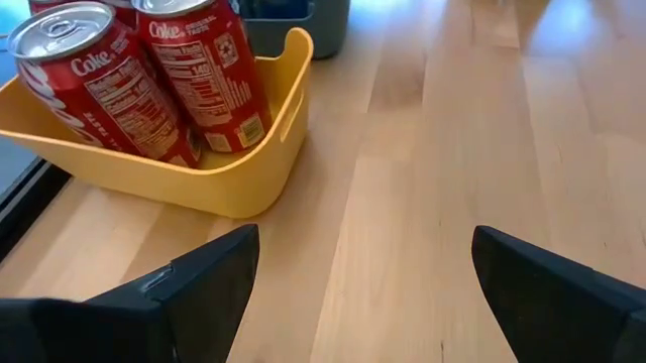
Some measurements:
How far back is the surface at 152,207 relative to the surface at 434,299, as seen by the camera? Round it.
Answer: 2 inches
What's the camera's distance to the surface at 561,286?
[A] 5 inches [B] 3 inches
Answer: [B]
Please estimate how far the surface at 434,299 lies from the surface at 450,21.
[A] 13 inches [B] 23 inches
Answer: [A]
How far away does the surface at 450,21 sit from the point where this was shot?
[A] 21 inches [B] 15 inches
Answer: [B]
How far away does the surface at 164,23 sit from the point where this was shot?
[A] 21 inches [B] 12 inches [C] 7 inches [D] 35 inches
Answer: [C]
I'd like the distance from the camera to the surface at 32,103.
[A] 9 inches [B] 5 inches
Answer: [A]
